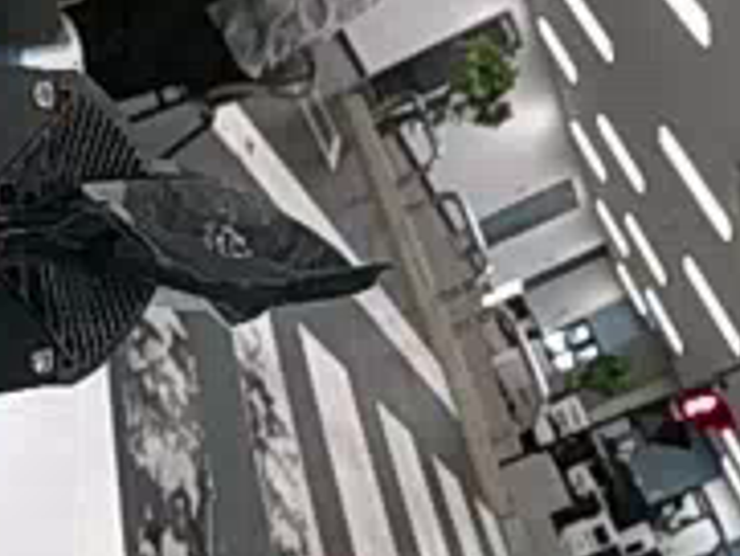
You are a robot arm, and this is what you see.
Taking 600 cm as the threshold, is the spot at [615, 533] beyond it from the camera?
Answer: Yep.
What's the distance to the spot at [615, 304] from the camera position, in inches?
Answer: The spot at [615, 304] lies at roughly 386.1 in from the camera.
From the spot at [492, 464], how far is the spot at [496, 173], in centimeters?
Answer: The distance of the spot at [492, 464] from the spot at [496, 173] is about 338.5 cm.
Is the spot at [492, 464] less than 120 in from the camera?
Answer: Nope.
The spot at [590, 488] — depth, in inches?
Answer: The spot at [590, 488] sits 372.1 in from the camera.
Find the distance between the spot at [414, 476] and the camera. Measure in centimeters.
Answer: From the viewpoint of this photo, the spot at [414, 476] is 487.9 cm away.
